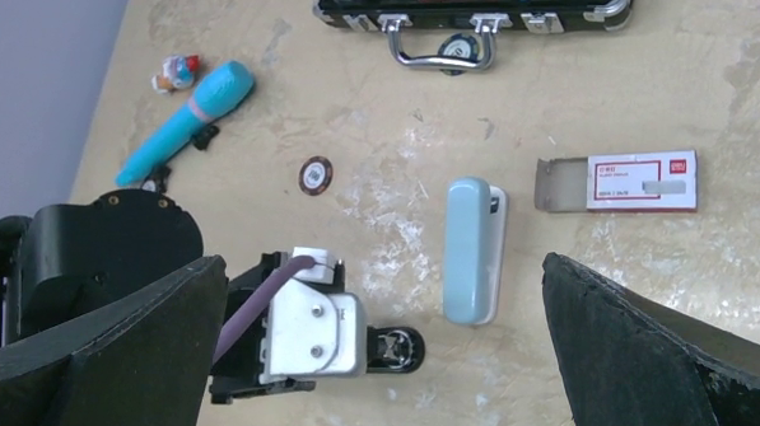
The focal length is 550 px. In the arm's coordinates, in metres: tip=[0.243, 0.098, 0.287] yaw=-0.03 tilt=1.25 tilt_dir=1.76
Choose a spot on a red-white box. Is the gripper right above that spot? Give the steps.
Red-white box: at (638, 182)
Going straight down, the gripper lands at: (607, 364)
Error right in the image: about 0.040 m
Error up in the image: about 0.116 m
Image right, in the arm's axes = (cos(yaw), sin(yaw)) = (cos(-0.03), sin(-0.03)) = (1.000, -0.030)
Image up, in the arm's axes = (-sin(yaw), cos(yaw)) = (0.030, 1.000)
Move = error right * image right + error up * image up = 0.040 * (1.000, -0.030) + 0.116 * (0.030, 1.000) = (0.043, 0.115) m
New position = tip + move = (0.243, 0.098) + (0.043, 0.115) = (0.286, 0.213) m
Distance to move = sqrt(0.043^2 + 0.115^2) = 0.123 m
Lined up (within 0.02 m)? 0.123 >= 0.02, so no
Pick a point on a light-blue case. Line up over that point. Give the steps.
Light-blue case: at (472, 252)
Going straight down, the gripper lands at: (607, 364)
Error right in the image: about -0.070 m
Error up in the image: about 0.076 m
Image right, in the arm's axes = (cos(yaw), sin(yaw)) = (cos(-0.03), sin(-0.03)) = (1.000, -0.030)
Image up, in the arm's axes = (-sin(yaw), cos(yaw)) = (0.030, 1.000)
Move = error right * image right + error up * image up = -0.070 * (1.000, -0.030) + 0.076 * (0.030, 1.000) = (-0.068, 0.078) m
New position = tip + move = (0.243, 0.098) + (-0.068, 0.078) = (0.175, 0.176) m
Distance to move = sqrt((-0.068)^2 + 0.078^2) = 0.103 m
Lined up before the move (within 0.02 m)? 0.103 >= 0.02, so no
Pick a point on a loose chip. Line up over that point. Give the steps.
Loose chip: at (315, 176)
Going straight down, the gripper lands at: (607, 364)
Error right in the image: about -0.246 m
Error up in the image: about 0.188 m
Image right, in the arm's axes = (cos(yaw), sin(yaw)) = (cos(-0.03), sin(-0.03)) = (1.000, -0.030)
Image up, in the arm's axes = (-sin(yaw), cos(yaw)) = (0.030, 1.000)
Move = error right * image right + error up * image up = -0.246 * (1.000, -0.030) + 0.188 * (0.030, 1.000) = (-0.240, 0.195) m
New position = tip + move = (0.243, 0.098) + (-0.240, 0.195) = (0.003, 0.293) m
Distance to move = sqrt((-0.240)^2 + 0.195^2) = 0.309 m
Lined up before the move (within 0.02 m)? 0.309 >= 0.02, so no
